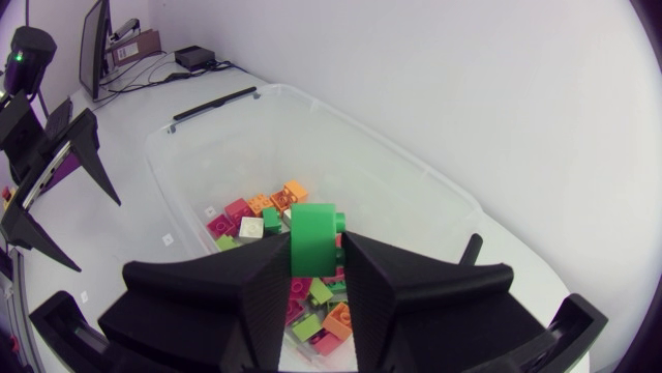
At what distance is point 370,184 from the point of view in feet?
0.80

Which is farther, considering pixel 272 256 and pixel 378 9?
pixel 378 9

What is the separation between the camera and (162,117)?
0.52m

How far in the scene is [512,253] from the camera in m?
0.33

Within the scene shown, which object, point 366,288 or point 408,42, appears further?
point 408,42

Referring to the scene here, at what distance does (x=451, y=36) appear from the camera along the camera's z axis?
316 millimetres

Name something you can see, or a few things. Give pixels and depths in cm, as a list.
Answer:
- container (309, 114): 26.6 cm
- green brick (314, 233): 10.0 cm

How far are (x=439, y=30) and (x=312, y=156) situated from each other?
325mm

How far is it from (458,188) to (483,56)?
11.32 inches

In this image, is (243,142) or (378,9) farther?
(378,9)

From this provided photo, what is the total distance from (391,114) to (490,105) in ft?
0.71

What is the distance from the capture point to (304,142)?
28.9cm

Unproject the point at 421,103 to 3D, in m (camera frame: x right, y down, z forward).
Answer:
(0.199, -0.142, 0.424)

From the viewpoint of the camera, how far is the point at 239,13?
2.104 ft

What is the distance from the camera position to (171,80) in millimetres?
694

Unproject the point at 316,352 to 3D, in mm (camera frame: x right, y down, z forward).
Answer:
(-6, 193, 202)

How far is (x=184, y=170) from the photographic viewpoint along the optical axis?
0.775 feet

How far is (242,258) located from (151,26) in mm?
2529
